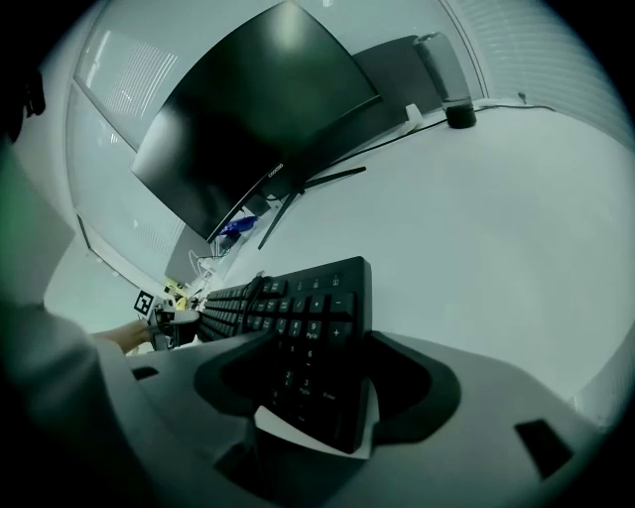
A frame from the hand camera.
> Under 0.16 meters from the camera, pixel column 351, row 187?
no
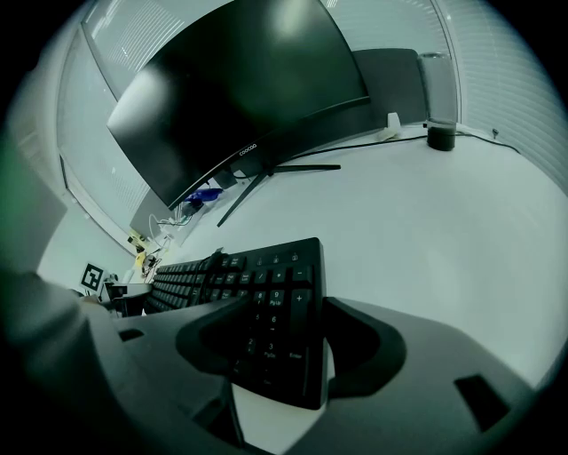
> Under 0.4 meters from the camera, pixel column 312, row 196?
yes
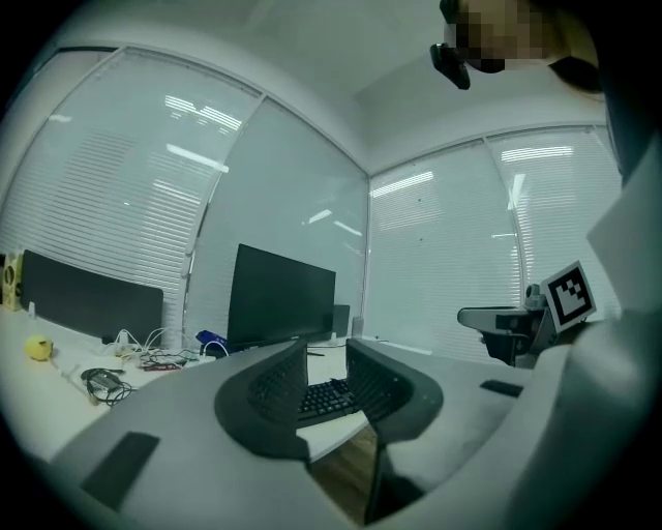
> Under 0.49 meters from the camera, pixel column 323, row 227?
no
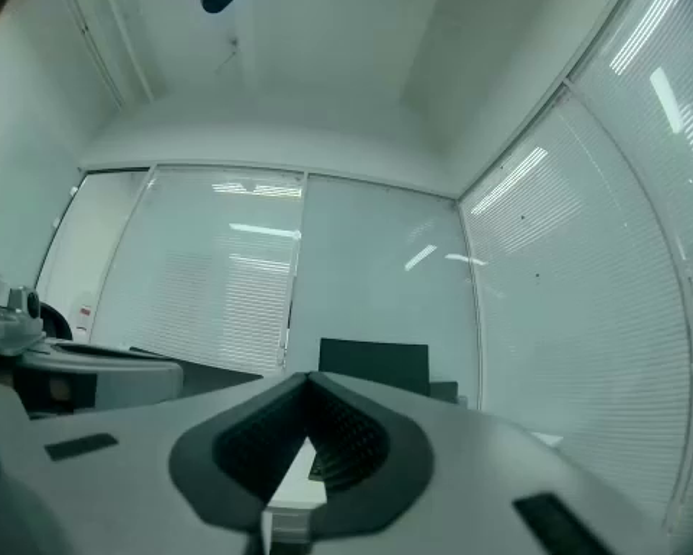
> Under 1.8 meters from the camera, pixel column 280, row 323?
yes
